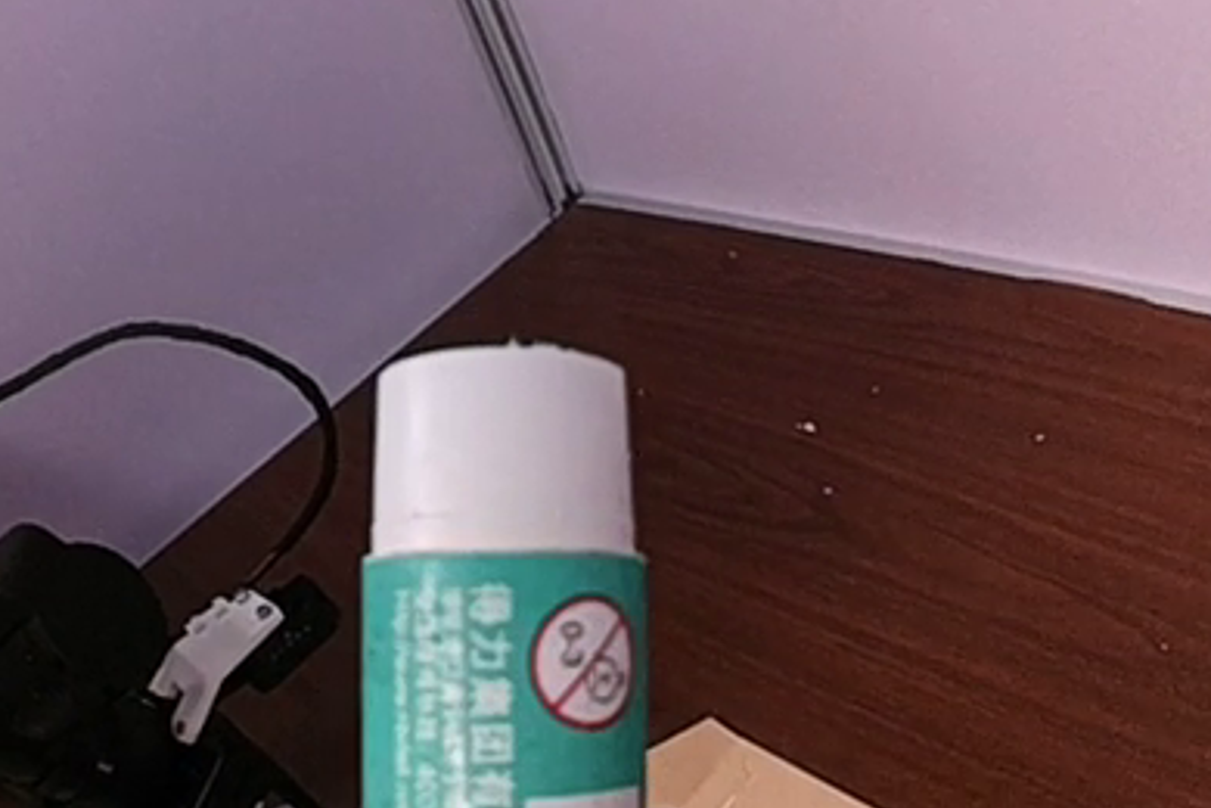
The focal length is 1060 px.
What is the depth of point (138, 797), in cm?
38.9
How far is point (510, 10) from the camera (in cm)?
90.6
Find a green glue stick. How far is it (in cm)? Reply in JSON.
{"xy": [501, 623], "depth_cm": 7.3}
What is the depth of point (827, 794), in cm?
40.5
